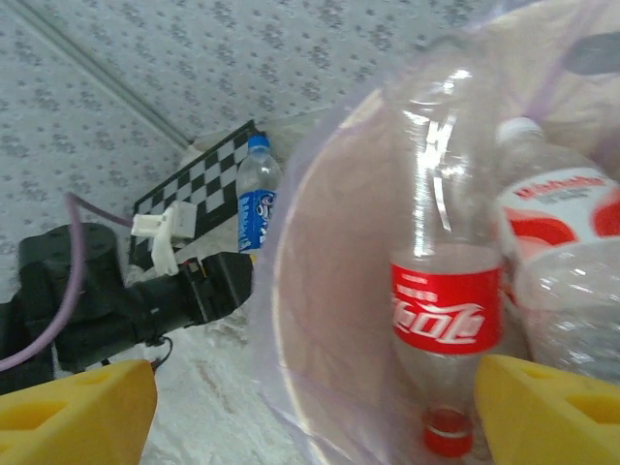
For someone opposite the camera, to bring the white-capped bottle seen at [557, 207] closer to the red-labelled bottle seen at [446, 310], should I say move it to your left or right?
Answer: Right.
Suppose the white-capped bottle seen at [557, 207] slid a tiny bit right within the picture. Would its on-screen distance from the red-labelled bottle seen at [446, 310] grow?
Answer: Yes.
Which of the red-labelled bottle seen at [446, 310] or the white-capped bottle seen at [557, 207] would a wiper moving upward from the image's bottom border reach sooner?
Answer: The red-labelled bottle.
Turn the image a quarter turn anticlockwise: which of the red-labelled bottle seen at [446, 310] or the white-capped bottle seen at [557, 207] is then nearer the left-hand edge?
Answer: The white-capped bottle.
